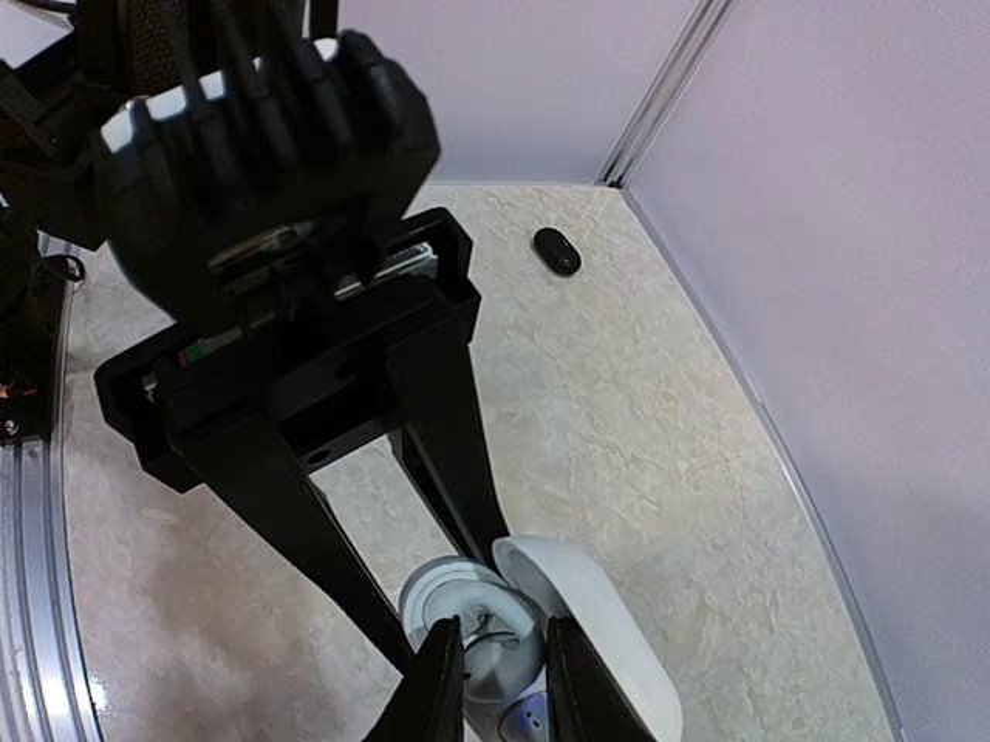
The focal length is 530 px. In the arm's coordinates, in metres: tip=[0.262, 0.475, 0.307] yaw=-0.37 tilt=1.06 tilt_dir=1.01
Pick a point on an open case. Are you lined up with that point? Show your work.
Open case: at (450, 594)
Spot straight below the gripper: (503, 640)
Offset right in the picture ≈ -0.010 m
Offset up in the picture ≈ 0.010 m
Picture right, in the arm's axes = (cos(yaw), sin(yaw)) = (cos(-0.37), sin(-0.37)) = (0.932, -0.362)
Picture up, in the arm's axes = (-sin(yaw), cos(yaw)) = (0.362, 0.932)
Move = offset right * picture right + offset up * picture up = -0.010 * (0.932, -0.362) + 0.010 * (0.362, 0.932) = (-0.006, 0.013) m
Target = tip + move = (0.262, 0.475) + (-0.006, 0.013) = (0.256, 0.488) m
Length of the move = sqrt((-0.006)^2 + 0.013^2) = 0.014 m
Lined up (within 0.02 m)? 0.014 < 0.02, so yes
